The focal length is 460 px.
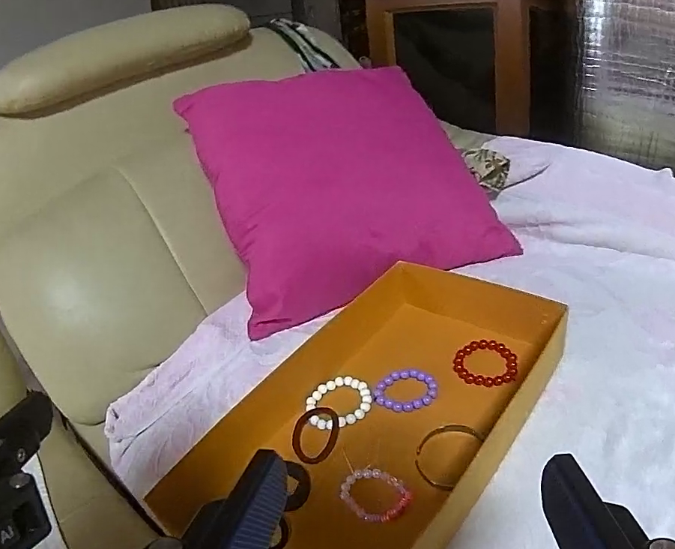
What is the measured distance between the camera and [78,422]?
1.754 feet

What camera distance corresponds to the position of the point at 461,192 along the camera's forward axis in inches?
24.82

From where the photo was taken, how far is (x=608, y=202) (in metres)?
0.657

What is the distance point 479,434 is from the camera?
0.358 m

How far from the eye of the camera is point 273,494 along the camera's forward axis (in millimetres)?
108

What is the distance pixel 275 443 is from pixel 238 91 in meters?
0.471

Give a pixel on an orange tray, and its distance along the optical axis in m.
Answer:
(542, 366), 0.357 m

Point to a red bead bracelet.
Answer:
(485, 362)

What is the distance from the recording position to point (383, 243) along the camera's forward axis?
0.561 meters

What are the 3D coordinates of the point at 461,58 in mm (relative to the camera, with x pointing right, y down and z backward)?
(272, -522, -982)

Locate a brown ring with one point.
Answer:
(315, 435)

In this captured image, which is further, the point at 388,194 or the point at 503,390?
the point at 388,194

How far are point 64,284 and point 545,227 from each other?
0.712 metres

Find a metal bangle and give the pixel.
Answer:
[449, 456]

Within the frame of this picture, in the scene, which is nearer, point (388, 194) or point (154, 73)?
point (388, 194)

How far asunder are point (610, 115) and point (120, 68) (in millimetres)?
1097

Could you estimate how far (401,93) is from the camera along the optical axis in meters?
0.688

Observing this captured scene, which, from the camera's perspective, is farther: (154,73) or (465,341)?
(154,73)

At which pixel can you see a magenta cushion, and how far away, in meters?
[343, 190], 0.572 meters

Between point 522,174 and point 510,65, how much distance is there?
36.4cm

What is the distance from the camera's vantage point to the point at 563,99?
1.056 meters

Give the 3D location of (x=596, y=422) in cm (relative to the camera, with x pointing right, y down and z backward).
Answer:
(22.8, 12.8, -34.5)
